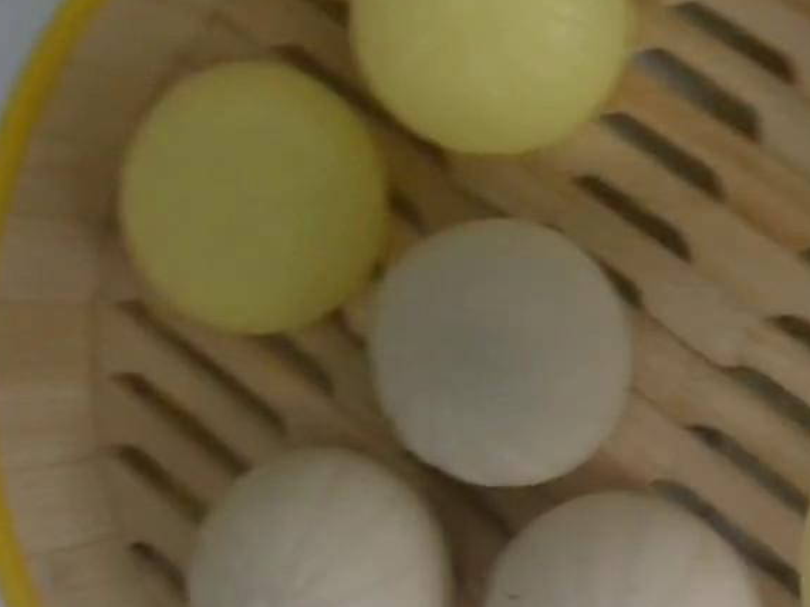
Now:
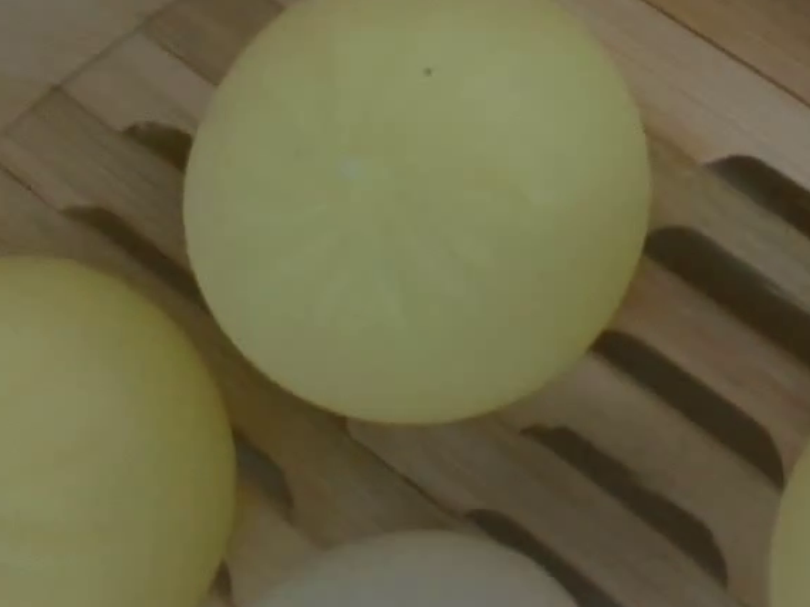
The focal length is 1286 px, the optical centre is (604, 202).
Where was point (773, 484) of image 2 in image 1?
[717, 201]
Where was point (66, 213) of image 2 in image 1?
[269, 49]
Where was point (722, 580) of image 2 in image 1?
[687, 260]
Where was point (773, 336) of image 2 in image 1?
[707, 109]
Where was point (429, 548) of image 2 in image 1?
[500, 229]
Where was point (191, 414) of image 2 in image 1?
[357, 155]
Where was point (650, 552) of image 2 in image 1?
[633, 242]
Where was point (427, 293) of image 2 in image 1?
[498, 67]
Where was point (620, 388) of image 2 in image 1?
[614, 145]
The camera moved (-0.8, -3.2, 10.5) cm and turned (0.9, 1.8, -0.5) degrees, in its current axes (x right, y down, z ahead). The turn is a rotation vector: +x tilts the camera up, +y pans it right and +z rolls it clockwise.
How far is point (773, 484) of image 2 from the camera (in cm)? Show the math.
Same point in image 1: (717, 201)
Lens distortion: small
Without the rotation = (717, 201) rotated by (-0.9, -1.8, 0.5) degrees = (676, 222)
Shift in y = 222 − 484 = -262 px
Pixels from centre = 222 − 202 = 20 px
Depth = (focal length × move down − pixels from centre × move ahead) / shift = (1286 × (-3.2) − 20 × 10.5) / (-262) = (-4115.2 − 210) / (-262) = -4325.2 / (-262) = 16.5 cm
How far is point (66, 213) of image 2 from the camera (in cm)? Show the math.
Same point in image 1: (269, 49)
Lens distortion: small
Without the rotation = (269, 49) rotated by (-0.9, -1.8, 0.5) degrees = (227, 65)
Shift in x = 227 − 66 = 161 px
Pixels from centre = 227 − 604 = -377 px
Depth = (focal length × move right − pixels from centre × move ahead) / shift = (1286 × (-0.8) − (-377) × 10.5) / 161 = (-1028.8 − (-3958.5)) / 161 = 2929.7 / 161 = 18.2 cm
